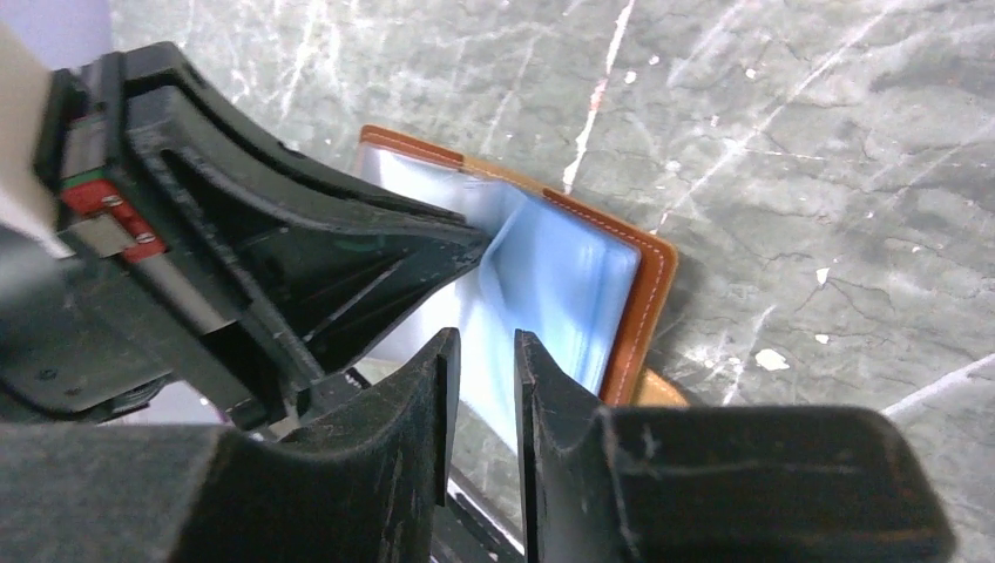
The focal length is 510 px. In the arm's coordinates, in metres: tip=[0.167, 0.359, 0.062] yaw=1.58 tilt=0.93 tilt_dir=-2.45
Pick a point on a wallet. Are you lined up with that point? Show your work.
Wallet: at (572, 278)
Spot straight below the gripper: (566, 314)
Gap right in the picture ≈ 0.001 m
Gap up in the picture ≈ 0.013 m
Picture right, in the arm's axes = (cos(yaw), sin(yaw)) = (cos(1.58), sin(1.58)) = (-0.009, 1.000)
Picture up, in the arm's axes = (-sin(yaw), cos(yaw)) = (-1.000, -0.009)
Move = gap right · picture right + gap up · picture up = 0.001 · (-0.009, 1.000) + 0.013 · (-1.000, -0.009) = (-0.013, 0.001) m
Goal = tip + move = (0.167, 0.359) + (-0.013, 0.001) = (0.154, 0.360) m
Length of the move = √((-0.013)² + 0.001²) = 0.013 m
Lined up (within 0.02 m)? 0.013 < 0.02, so yes
